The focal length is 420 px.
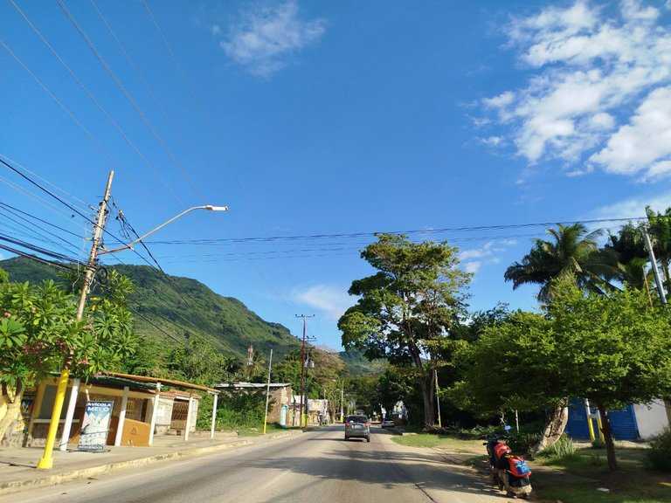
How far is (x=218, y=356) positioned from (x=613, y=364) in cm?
4719

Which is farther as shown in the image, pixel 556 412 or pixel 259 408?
pixel 259 408

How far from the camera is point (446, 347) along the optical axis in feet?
117

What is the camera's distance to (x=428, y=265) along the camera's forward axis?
3900cm

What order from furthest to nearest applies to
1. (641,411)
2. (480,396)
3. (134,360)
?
(134,360) > (641,411) > (480,396)

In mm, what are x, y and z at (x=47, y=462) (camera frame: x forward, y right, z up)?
(11375, -7740, -5673)

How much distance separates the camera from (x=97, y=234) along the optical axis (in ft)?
44.9

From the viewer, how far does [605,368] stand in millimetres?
9422

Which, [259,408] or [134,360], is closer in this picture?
[134,360]

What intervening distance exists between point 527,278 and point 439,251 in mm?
7963

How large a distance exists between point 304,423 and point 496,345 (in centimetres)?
6506

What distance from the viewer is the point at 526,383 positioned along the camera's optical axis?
441 inches

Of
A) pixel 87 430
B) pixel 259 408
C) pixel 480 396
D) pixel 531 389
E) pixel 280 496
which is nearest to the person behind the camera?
pixel 280 496

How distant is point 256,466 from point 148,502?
6.60 metres

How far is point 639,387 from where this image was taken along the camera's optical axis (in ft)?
33.2

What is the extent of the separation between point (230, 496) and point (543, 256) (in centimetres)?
3353

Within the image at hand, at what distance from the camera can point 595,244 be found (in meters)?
34.2

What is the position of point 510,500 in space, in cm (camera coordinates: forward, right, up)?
(923, 382, -544)

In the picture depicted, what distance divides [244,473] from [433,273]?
28.1 meters

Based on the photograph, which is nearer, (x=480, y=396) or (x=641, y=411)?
(x=480, y=396)

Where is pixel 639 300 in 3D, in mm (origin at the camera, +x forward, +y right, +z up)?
(10891, 7837, -1271)

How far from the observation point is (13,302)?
34.1 feet

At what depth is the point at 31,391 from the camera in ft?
59.8
